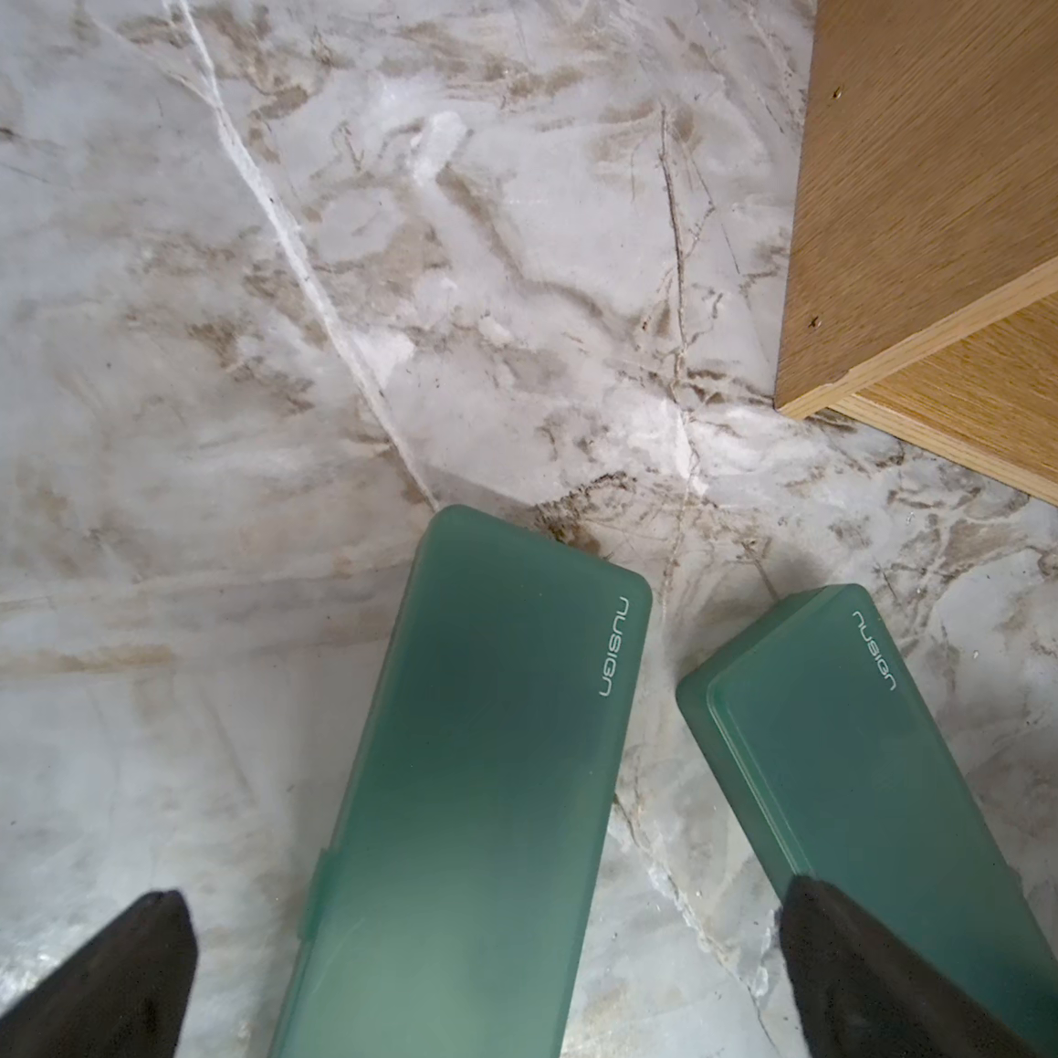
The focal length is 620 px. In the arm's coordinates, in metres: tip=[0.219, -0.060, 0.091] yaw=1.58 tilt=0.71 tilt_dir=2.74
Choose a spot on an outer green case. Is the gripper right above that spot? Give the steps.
Outer green case: pixel (453, 887)
Where the gripper would land: (413, 833)
Error right in the image: about 0.010 m
Error up in the image: about -0.012 m
Image right, in the arm's axes = (cos(yaw), sin(yaw)) = (cos(1.58), sin(1.58)) = (-0.009, 1.000)
Image up, in the arm's axes = (-sin(yaw), cos(yaw)) = (-1.000, -0.009)
Move = error right * image right + error up * image up = 0.010 * (-0.009, 1.000) + (-0.012) * (-1.000, -0.009) = (0.012, 0.010) m
Goal = tip + move = (0.219, -0.060) + (0.012, 0.010) = (0.231, -0.050) m
Length of the move = sqrt(0.012^2 + 0.010^2) = 0.016 m
Lined up (within 0.02 m)? 0.016 < 0.02, so yes
